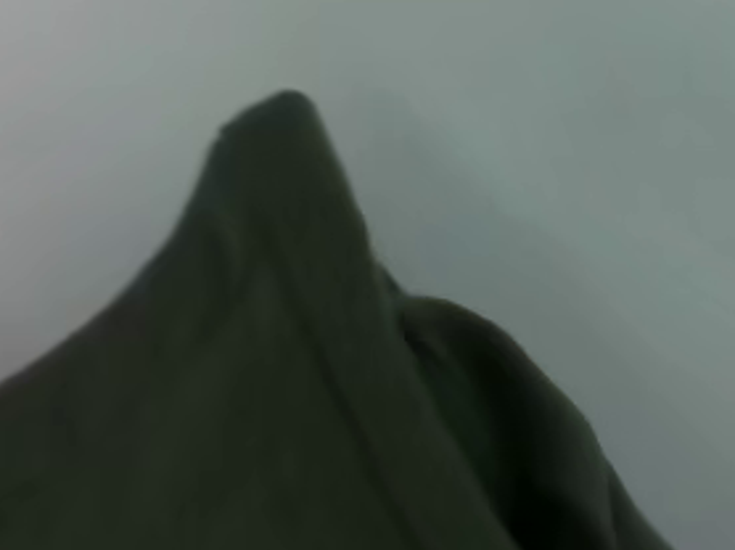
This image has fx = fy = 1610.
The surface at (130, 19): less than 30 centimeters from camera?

No.

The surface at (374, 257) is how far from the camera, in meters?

0.348 meters.

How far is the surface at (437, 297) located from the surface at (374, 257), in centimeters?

1.6 centimeters.

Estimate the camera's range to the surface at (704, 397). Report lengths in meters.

0.349 meters.

